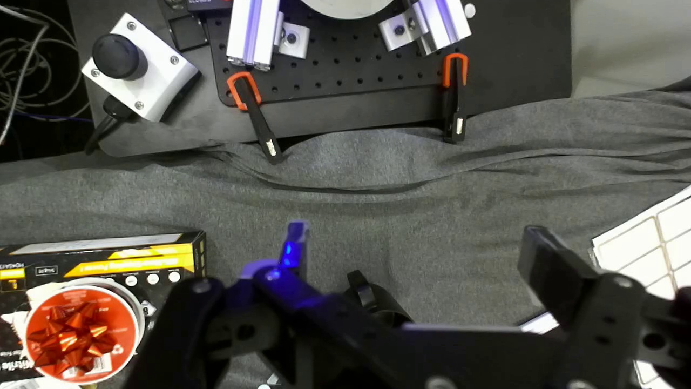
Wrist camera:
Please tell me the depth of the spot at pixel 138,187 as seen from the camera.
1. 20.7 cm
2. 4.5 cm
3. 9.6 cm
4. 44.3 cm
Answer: 4.
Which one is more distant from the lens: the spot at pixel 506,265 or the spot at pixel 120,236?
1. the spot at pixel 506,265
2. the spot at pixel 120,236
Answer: 1.
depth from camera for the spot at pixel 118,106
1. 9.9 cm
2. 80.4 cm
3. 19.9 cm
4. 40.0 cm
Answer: 4.
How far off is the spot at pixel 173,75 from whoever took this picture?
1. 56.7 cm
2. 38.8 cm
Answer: 2.
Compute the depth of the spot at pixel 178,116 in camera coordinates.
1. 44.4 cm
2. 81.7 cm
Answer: 1.
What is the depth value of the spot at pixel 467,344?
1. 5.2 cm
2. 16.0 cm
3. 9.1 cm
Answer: 3.
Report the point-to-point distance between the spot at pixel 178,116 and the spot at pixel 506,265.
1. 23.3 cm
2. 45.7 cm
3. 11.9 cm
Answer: 2.
